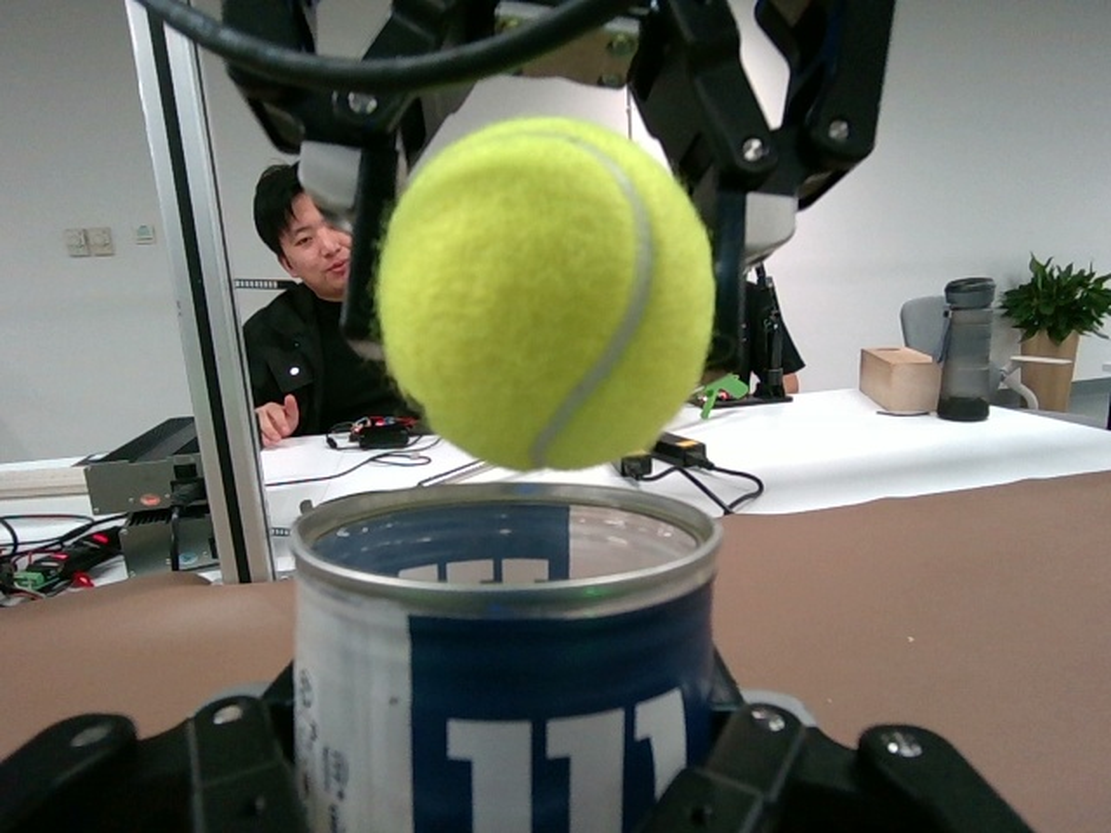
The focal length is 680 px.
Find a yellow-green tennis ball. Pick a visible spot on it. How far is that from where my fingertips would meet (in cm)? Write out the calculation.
Where the fingertips would meet: at (518, 677), depth ≈ 16.4 cm
Yellow-green tennis ball: at (545, 273), depth ≈ 10.0 cm
Forward = object depth - fingertip depth = 10.0 - 16.4 = -6.4 cm
Right of the fingertips ≈ 0.8 cm
Down from the fingertips ≈ -8.5 cm
Distance = √(forward² + right² + down²) = √((-6.4)² + 0.8² + (-8.5)²) = 10.7 cm
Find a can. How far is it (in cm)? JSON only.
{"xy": [504, 663], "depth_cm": 8.6}
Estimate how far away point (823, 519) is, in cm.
71.9
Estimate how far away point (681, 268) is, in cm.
11.0
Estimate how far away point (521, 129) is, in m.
0.113
